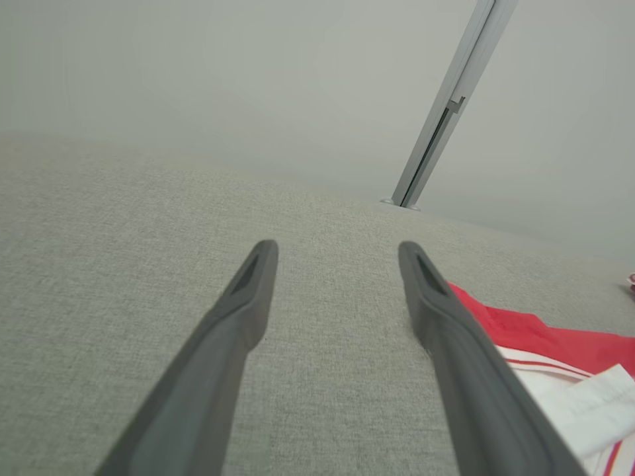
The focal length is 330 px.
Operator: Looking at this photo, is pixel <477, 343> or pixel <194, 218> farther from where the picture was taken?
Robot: pixel <194, 218>
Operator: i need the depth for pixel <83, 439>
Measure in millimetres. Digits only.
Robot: 149
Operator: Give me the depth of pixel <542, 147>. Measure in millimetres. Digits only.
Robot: 684
